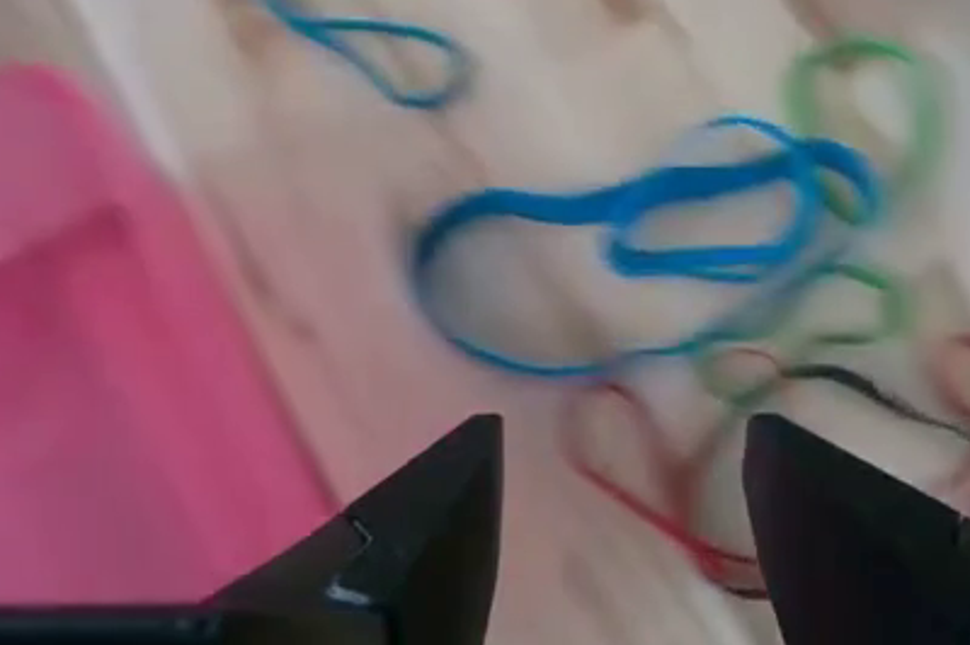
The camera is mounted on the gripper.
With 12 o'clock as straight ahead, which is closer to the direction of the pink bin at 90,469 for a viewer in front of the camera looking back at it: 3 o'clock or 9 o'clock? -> 3 o'clock
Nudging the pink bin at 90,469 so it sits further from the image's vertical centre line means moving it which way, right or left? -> left
